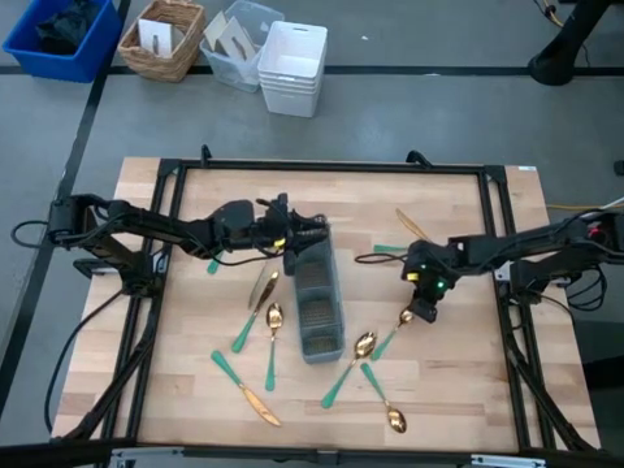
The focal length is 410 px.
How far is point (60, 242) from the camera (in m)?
0.684
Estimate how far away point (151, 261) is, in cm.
94.3
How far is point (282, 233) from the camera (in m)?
0.847
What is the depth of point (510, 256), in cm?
79.1
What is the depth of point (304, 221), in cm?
88.5
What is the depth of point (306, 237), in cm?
86.4
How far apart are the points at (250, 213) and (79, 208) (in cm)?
28.8
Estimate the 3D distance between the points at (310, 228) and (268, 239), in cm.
10.2
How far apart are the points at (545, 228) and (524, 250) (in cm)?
5.2
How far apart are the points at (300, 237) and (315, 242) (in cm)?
4.2
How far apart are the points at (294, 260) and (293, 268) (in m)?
0.018
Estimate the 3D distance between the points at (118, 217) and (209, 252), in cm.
18.7
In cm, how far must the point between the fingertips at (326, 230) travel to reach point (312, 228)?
3.3
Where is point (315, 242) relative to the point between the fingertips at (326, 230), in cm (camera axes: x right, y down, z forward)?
-2.5, 2.5, -1.2
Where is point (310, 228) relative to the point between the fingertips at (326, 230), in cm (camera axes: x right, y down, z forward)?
-3.7, -0.6, 0.9
